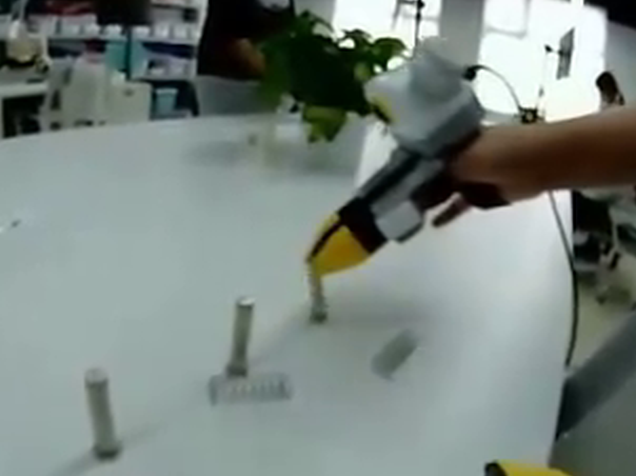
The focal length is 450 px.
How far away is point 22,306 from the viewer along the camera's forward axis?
0.313 metres

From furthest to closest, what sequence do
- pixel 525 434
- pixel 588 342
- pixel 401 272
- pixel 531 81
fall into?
pixel 531 81, pixel 588 342, pixel 401 272, pixel 525 434

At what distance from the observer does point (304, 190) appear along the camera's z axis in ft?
2.496

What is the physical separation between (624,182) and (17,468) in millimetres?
447

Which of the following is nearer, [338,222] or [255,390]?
[255,390]

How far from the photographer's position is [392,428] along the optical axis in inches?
10.62

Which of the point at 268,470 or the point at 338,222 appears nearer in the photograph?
the point at 268,470

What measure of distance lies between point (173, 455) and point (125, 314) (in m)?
0.154

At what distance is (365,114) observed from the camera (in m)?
0.882

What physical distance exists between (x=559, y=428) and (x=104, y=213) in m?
0.577

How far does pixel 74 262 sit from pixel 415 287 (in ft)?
1.167

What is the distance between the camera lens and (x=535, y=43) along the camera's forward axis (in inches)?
160.74

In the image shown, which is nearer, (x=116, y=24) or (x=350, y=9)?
(x=116, y=24)

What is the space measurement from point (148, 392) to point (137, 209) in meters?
0.361

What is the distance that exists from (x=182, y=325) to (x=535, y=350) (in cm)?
32.5

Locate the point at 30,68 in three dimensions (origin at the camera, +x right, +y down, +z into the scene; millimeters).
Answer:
(-2163, -1364, 2757)

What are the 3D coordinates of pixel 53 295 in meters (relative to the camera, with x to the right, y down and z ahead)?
(-0.228, 0.050, 0.337)

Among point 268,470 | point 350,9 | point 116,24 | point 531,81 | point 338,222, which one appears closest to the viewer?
point 268,470

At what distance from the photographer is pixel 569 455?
30.5 centimetres

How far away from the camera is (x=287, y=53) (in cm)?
87.7

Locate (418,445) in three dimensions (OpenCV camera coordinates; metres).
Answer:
(0.067, 0.129, 0.258)

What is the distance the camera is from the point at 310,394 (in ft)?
0.950

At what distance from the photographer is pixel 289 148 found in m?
1.107
